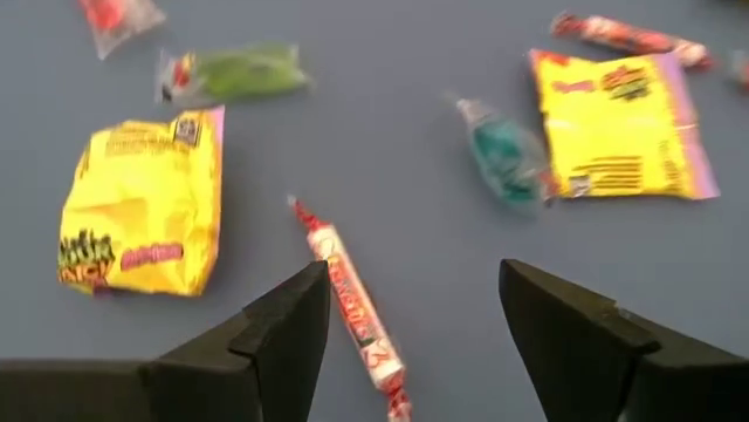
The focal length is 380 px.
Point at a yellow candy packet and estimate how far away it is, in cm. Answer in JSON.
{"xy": [142, 203], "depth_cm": 13.8}
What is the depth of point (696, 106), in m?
0.214
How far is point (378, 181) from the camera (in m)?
0.175
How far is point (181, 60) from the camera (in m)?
0.179
